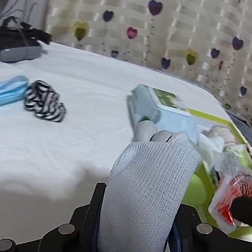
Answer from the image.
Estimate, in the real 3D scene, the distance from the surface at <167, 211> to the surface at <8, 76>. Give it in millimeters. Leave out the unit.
431
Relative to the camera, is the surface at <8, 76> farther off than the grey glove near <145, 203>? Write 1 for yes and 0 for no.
1
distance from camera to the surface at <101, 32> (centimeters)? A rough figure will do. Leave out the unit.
72
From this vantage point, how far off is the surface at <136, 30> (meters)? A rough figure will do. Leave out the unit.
0.77
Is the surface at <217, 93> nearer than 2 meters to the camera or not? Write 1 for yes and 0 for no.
1
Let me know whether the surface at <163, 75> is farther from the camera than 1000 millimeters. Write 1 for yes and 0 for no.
0
